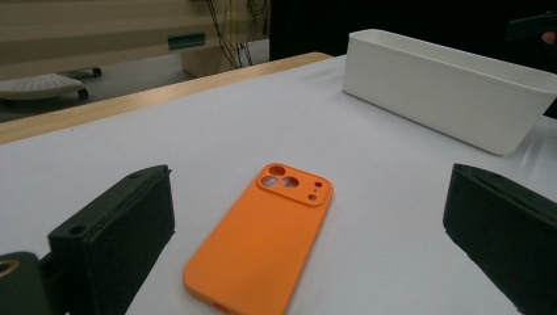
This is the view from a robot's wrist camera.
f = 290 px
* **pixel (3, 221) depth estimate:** 0.227 m.
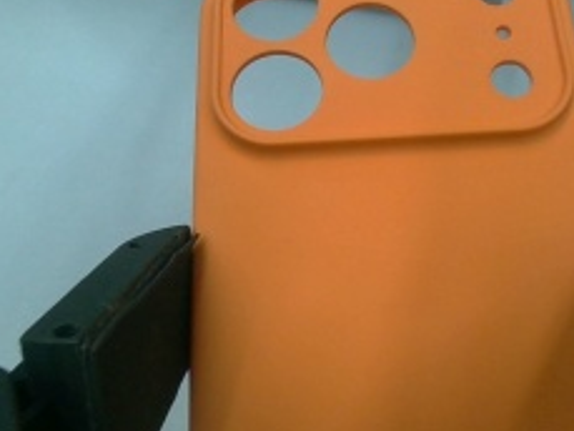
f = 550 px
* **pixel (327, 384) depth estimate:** 0.080 m.
